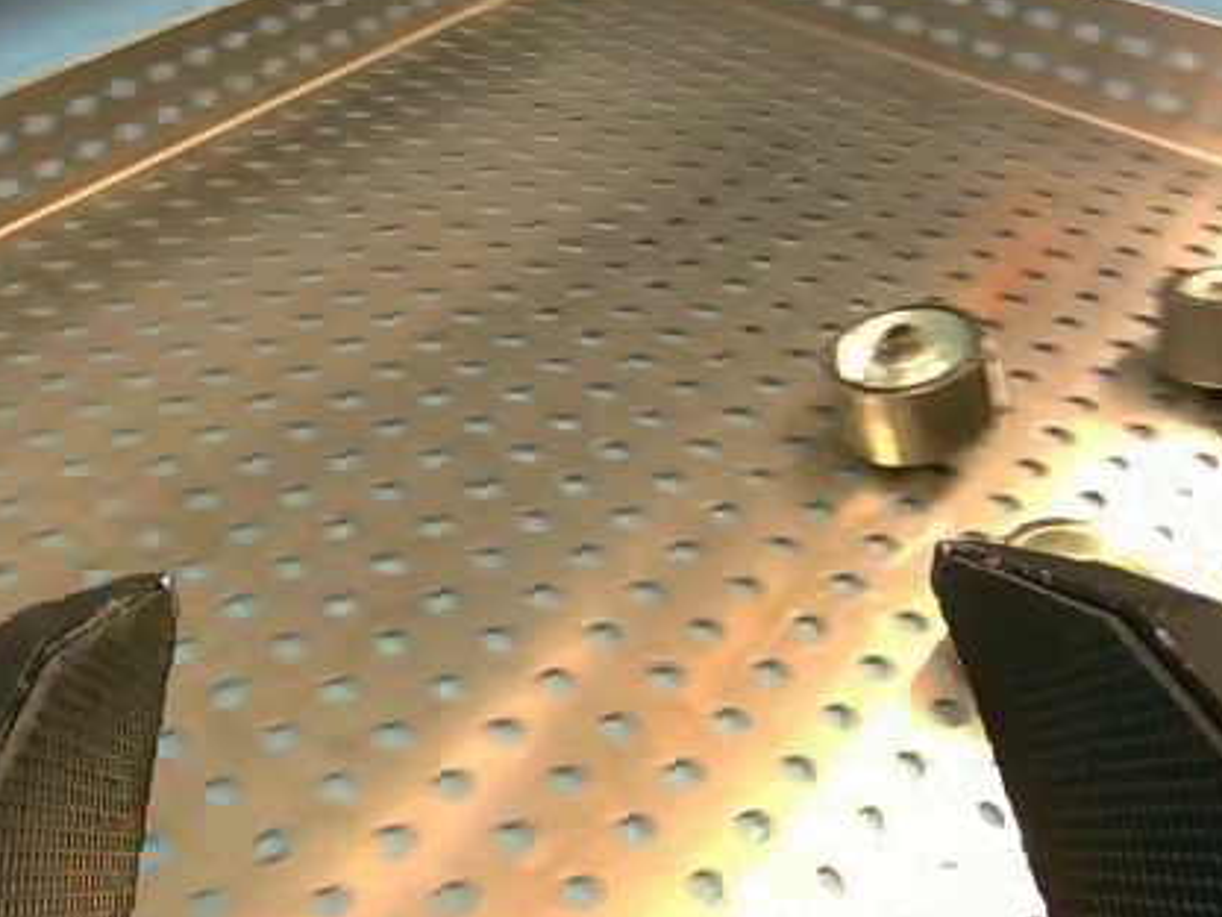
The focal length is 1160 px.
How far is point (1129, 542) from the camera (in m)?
0.263
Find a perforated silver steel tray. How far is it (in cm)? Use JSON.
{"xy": [398, 298], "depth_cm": 32.7}
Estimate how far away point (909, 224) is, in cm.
35.6
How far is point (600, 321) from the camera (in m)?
0.321
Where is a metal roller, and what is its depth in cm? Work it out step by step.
Pixel: (906, 368)
Edge pixels: (843, 397), (985, 374)
Size in pixels = √((985 − 843)² + (397 − 374)²) = 144 px
Real size ≈ 3.2 cm
Depth = focal length × real size ÷ size in pixels = 1160 × 3.2 ÷ 144 = 25.8 cm
